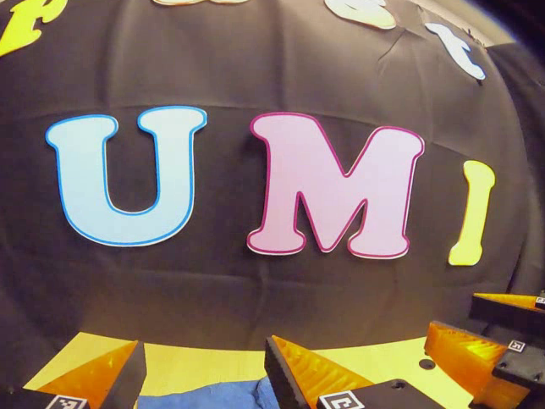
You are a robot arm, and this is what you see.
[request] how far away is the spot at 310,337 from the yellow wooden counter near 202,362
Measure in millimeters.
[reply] approx 258 millimeters
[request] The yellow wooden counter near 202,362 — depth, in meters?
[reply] Somewhere near 0.485 meters.
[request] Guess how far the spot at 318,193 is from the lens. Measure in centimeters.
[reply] That's 48.0 centimeters.
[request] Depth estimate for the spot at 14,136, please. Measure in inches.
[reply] Roughly 15.1 inches.
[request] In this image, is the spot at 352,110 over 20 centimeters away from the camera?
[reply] Yep.
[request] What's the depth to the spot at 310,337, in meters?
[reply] Approximately 0.560 meters.
